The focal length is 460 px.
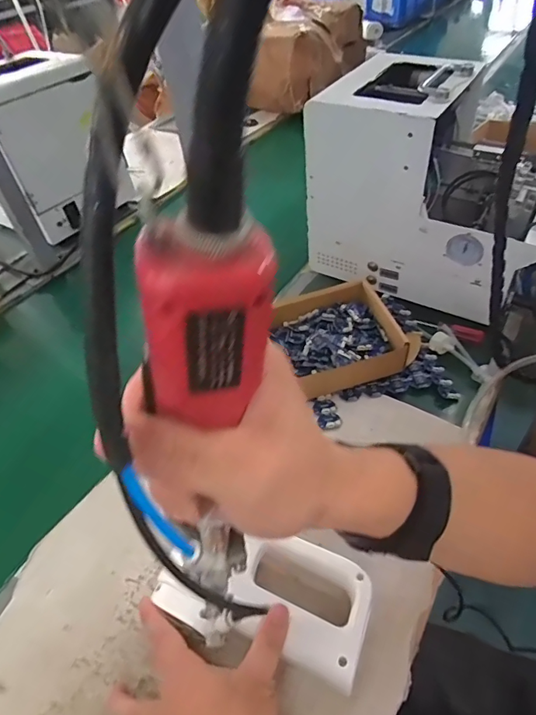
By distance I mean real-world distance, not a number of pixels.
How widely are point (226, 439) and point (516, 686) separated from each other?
486 millimetres

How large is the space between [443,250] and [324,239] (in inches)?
7.12

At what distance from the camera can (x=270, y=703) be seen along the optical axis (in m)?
0.34

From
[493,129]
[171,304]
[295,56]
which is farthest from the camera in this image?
[295,56]

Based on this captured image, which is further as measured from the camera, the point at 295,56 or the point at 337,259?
the point at 295,56

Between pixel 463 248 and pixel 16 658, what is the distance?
0.64 meters

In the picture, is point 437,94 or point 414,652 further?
point 437,94

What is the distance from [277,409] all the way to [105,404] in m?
0.07

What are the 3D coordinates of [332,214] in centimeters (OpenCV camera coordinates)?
(9.4, -20.9, 65.6)

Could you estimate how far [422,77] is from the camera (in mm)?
634

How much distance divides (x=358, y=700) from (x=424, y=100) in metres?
0.62

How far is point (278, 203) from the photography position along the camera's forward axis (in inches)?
59.44

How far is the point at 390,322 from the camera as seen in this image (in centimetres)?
58.6

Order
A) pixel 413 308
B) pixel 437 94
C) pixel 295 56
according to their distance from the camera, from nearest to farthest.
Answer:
1. pixel 437 94
2. pixel 413 308
3. pixel 295 56

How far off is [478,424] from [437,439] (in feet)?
0.19

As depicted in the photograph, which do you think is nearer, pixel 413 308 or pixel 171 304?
pixel 171 304

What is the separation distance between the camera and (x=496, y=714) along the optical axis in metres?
0.45

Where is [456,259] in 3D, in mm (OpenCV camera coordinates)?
(252, -131, 597)

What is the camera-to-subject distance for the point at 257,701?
1.107 ft

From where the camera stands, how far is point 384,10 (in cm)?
181.6

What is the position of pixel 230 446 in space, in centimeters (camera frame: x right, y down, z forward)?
(-1.4, 3.3, 17.3)

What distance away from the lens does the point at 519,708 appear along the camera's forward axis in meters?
0.45

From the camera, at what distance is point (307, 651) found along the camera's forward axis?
36.9cm
